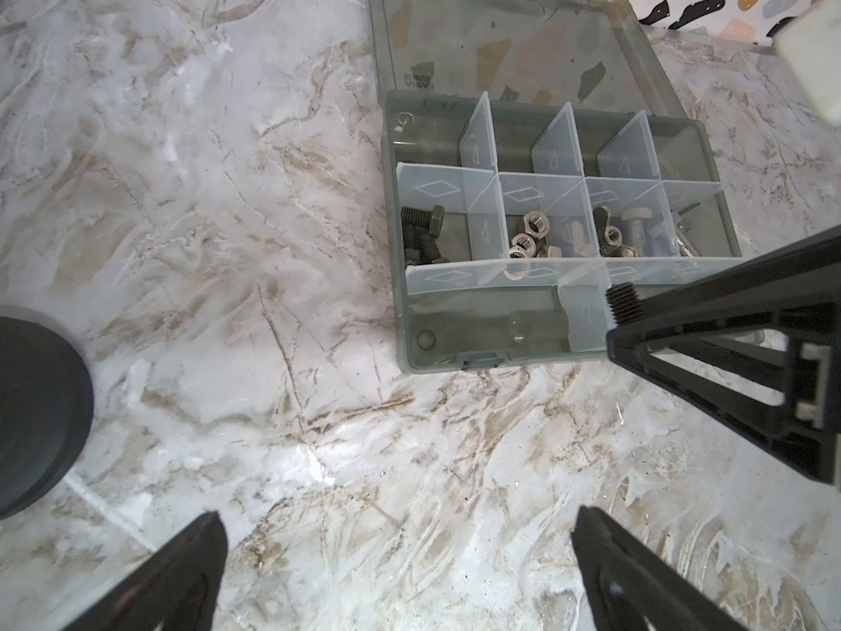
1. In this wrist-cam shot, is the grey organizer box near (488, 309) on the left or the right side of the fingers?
right
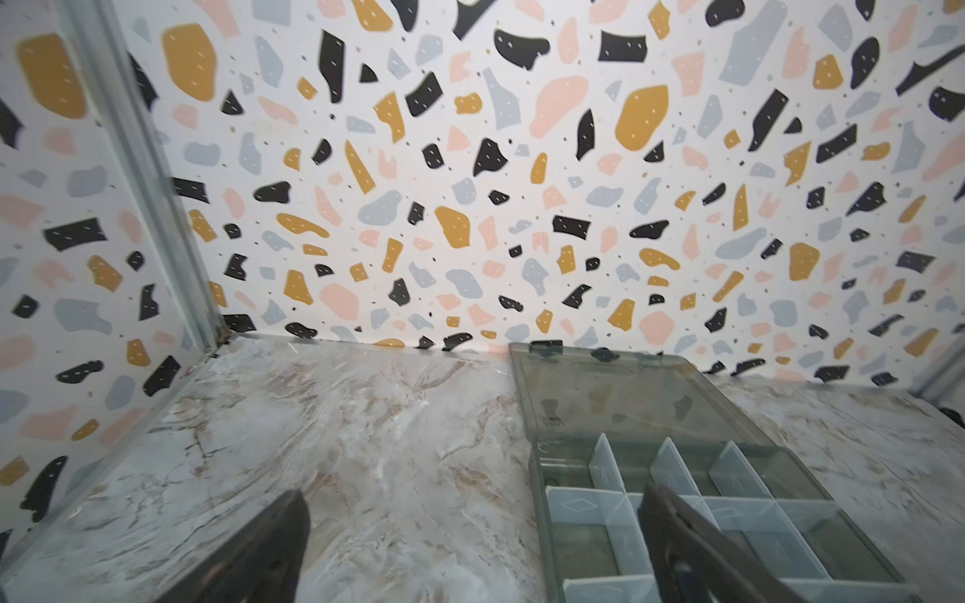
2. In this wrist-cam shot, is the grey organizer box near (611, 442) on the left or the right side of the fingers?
right
